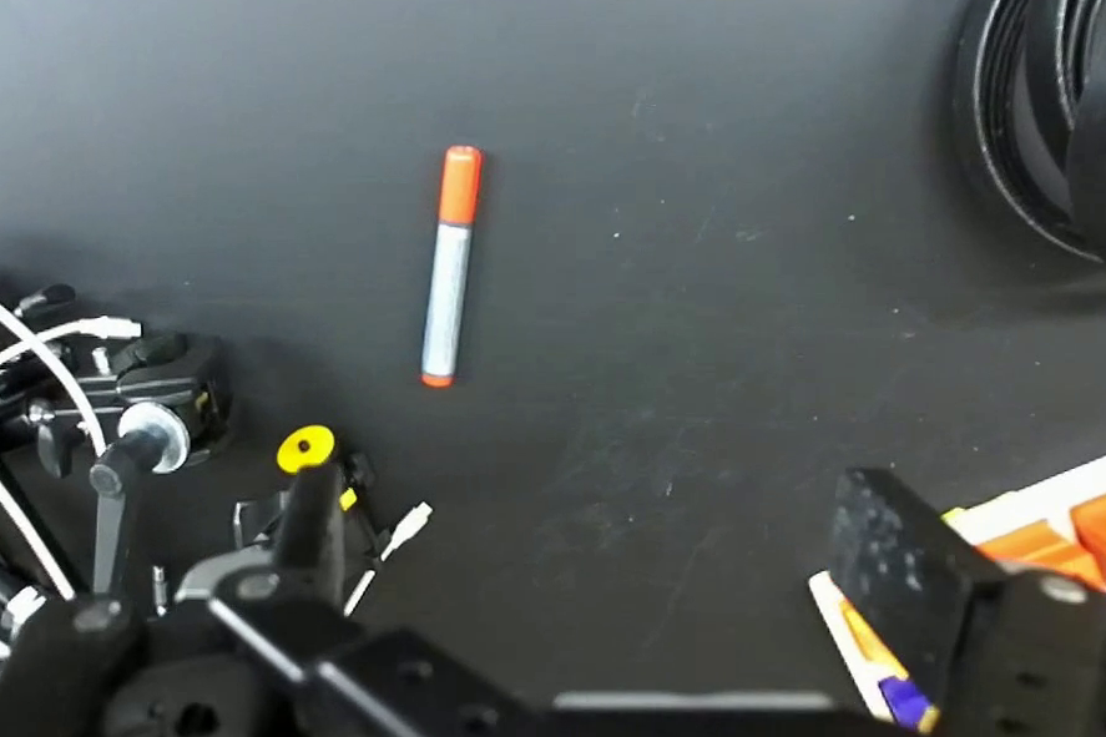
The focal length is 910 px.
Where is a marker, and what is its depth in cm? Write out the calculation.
Pixel: (463, 160)
Edge pixels: (434, 387), (465, 146)
Apparent size = √((465 − 434)² + (387 − 146)²) = 243 px
Actual size ≈ 13.5 cm
Distance = focal length × actual size ÷ apparent size = 910 × 13.5 ÷ 243 = 50.6 cm
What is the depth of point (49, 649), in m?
0.102
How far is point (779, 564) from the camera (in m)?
0.569
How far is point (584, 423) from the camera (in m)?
0.536
